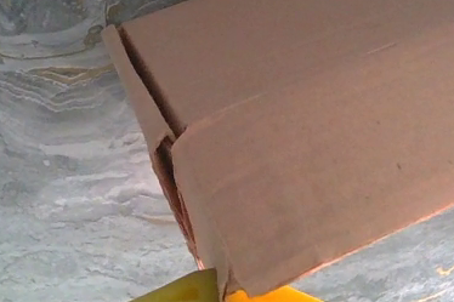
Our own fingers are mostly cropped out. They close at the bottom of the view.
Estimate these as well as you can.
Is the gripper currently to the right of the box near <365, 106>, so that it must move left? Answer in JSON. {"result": false}
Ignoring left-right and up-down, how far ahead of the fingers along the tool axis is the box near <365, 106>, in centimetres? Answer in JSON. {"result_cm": 0.6}
